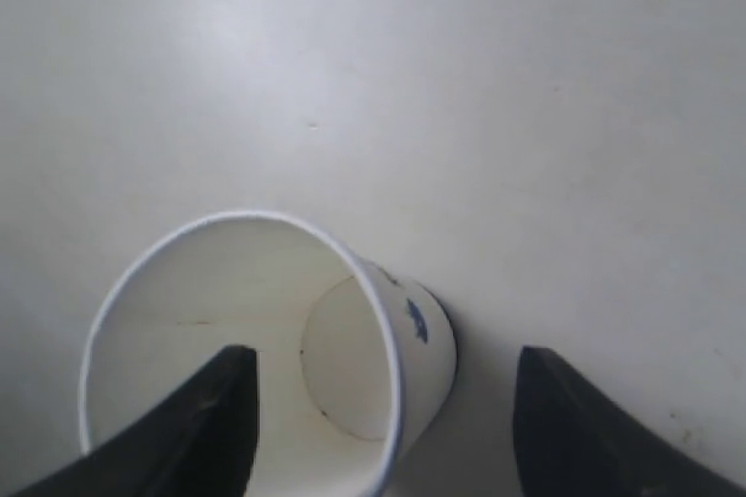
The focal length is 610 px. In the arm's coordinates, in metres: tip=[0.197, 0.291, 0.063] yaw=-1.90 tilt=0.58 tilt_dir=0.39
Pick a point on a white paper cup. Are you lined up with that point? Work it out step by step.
White paper cup: pixel (351, 340)
Spot straight below the gripper: (420, 375)
Error right in the image ≈ -0.042 m
Error up in the image ≈ 0.000 m
Image right, in the arm's axes = (cos(yaw), sin(yaw)) = (cos(-1.90), sin(-1.90)) = (-0.323, -0.946)
Image up, in the arm's axes = (-sin(yaw), cos(yaw)) = (0.946, -0.323)
Move = error right × image right + error up × image up = -0.042 × (-0.323, -0.946) + 0.000 × (0.946, -0.323) = (0.014, 0.040) m
New position = tip + move = (0.197, 0.291) + (0.014, 0.040) = (0.211, 0.331) m
Length of the move = √(0.014² + 0.040²) = 0.042 m
Lined up (within 0.02 m)? 0.042 ≥ 0.02, so no
